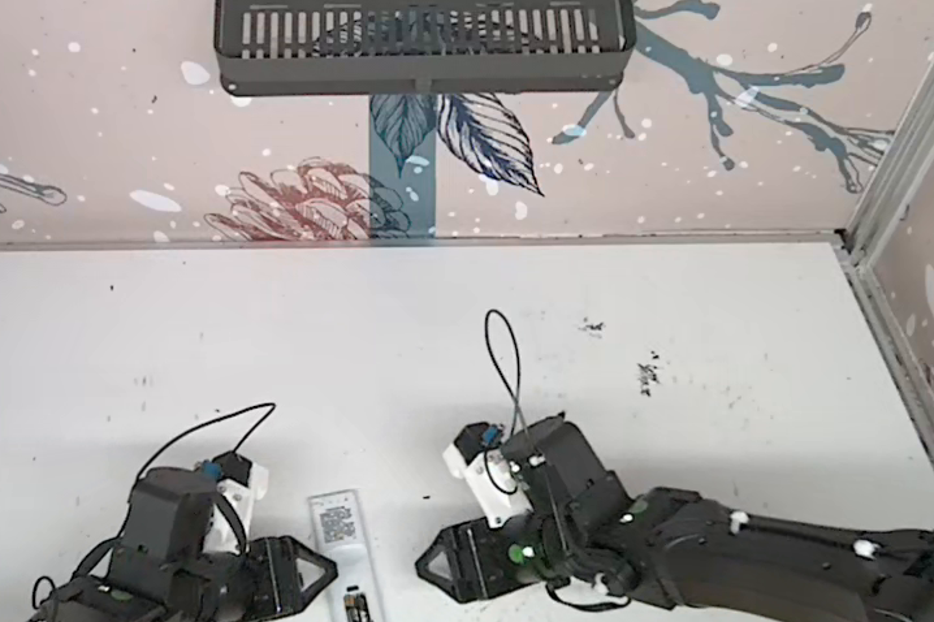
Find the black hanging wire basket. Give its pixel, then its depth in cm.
(286, 31), 97.0 cm
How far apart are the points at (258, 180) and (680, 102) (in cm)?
53.5
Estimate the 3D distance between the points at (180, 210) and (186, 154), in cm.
9.3
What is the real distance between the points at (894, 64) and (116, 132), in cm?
91.9
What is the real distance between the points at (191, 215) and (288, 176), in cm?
14.8
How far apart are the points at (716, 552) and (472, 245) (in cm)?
73.4
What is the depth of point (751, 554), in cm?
58.3
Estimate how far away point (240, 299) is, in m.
1.232
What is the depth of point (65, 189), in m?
1.245
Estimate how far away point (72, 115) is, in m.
1.144
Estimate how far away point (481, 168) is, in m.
1.223
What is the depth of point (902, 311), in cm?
120.7
